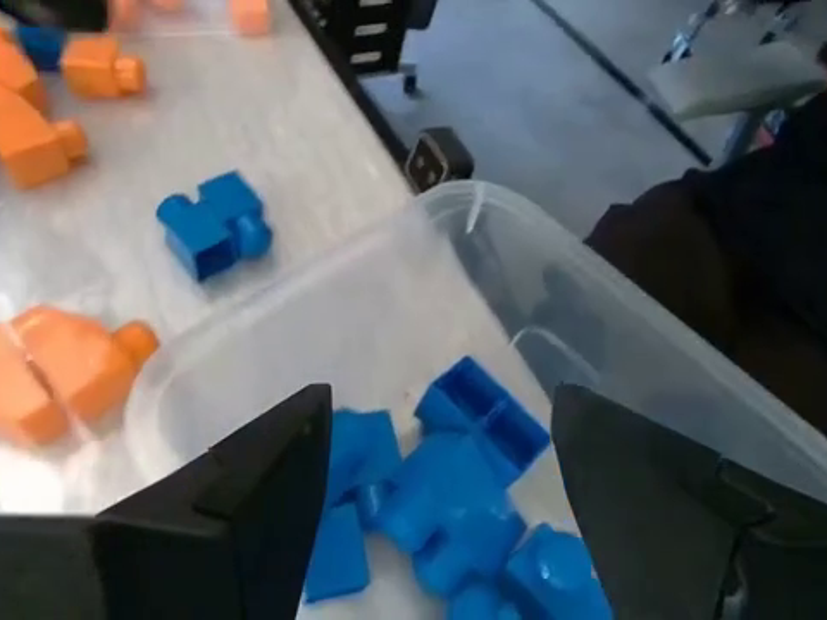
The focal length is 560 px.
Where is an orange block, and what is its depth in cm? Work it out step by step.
Pixel: (104, 74)
Edge pixels: (61, 67), (143, 67)
Size in the image = 143 - 61 = 82 px
Physical size ~ 6.1 cm
Depth = focal length * physical size / size in the image = 560 * 6.1 / 82 = 41.7 cm
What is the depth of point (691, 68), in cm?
75.3
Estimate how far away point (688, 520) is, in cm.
6.5
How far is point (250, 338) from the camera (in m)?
0.198
